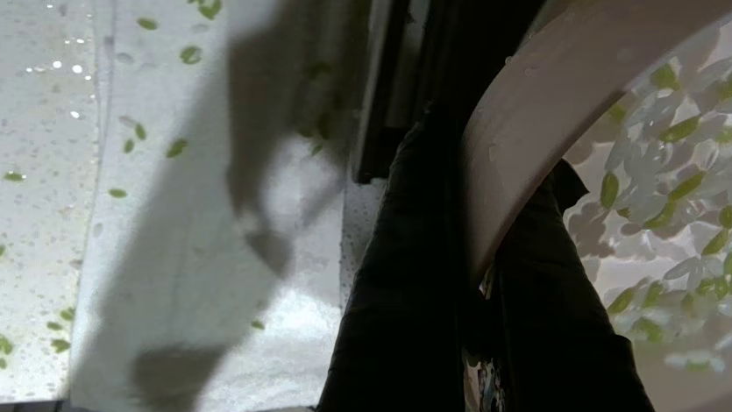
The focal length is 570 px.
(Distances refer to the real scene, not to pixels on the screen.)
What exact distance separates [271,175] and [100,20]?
0.115 m

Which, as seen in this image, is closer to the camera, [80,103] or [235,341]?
[80,103]

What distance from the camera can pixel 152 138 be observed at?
0.305 m

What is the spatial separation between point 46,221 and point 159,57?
0.354ft

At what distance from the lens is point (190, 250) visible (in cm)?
34.2

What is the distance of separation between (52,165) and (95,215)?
0.112 ft

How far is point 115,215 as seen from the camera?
0.320 metres

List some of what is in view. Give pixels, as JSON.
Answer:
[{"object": "bowl", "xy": [546, 107]}]

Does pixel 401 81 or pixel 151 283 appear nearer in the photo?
pixel 401 81

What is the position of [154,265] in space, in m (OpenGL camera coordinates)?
(-0.120, -0.034, -0.341)

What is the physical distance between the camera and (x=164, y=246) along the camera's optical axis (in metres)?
0.337

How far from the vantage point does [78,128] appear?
29.4cm

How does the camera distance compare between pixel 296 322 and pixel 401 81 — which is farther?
pixel 296 322

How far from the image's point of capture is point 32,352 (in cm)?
35.1

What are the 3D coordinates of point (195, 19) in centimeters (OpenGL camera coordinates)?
(-8.2, 9.1, -28.1)

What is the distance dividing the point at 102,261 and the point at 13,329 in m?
0.065

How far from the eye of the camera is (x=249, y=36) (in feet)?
0.951

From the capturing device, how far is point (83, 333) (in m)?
0.350
